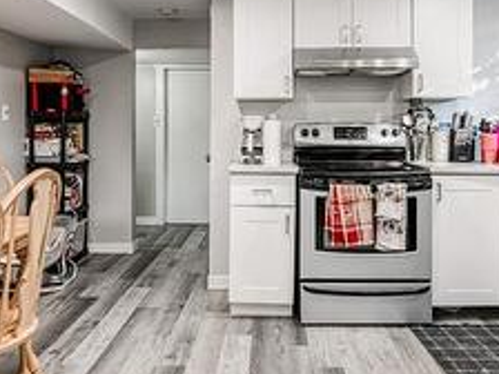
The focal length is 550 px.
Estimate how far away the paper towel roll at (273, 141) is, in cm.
375.0
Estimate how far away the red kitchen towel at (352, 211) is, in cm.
325.0
